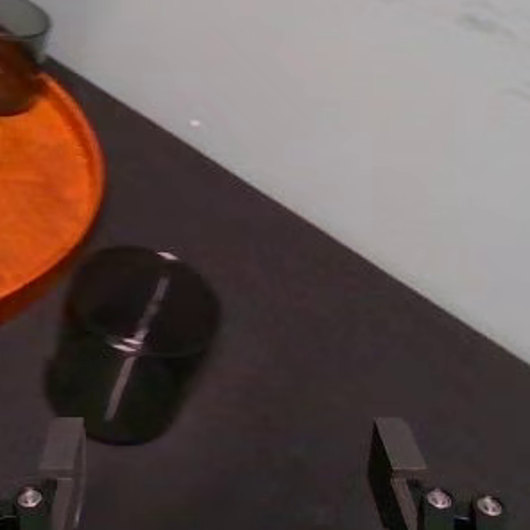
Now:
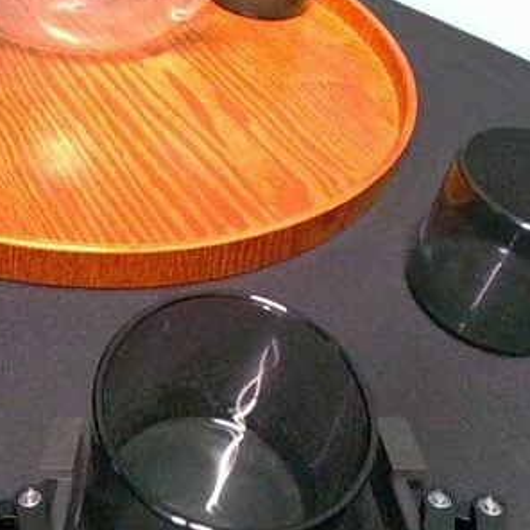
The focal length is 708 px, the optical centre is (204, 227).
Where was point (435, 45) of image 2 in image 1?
[146, 149]
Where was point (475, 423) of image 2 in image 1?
hidden
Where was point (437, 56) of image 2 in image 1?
[146, 160]
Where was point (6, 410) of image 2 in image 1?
out of view
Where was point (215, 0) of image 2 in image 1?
out of view
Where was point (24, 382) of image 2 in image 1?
out of view
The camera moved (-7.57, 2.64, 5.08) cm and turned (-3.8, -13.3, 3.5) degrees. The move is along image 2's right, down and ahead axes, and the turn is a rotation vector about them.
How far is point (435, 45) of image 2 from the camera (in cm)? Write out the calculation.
Match in image 1: (146, 149)
Lens distortion: small
Corrected for the turn = (146, 149) rotated by (3.8, 13.3, -3.5) degrees = (305, 99)
Parallax in x = 305 − 435 = -130 px
Pixels from centre = 305 − 204 = 101 px
Depth = (focal length × move right − pixels from centre × move ahead) ÷ parallax = (708 × (-7.57) − 101 × 5.08) ÷ (-130) = (-5359.56 − 513.08) ÷ (-130) = -5872.64 ÷ (-130) = 45.2 cm
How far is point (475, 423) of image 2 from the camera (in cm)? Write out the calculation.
Match in image 1: hidden, so can't triangulate
Estimated depth ≈ 23.5 cm
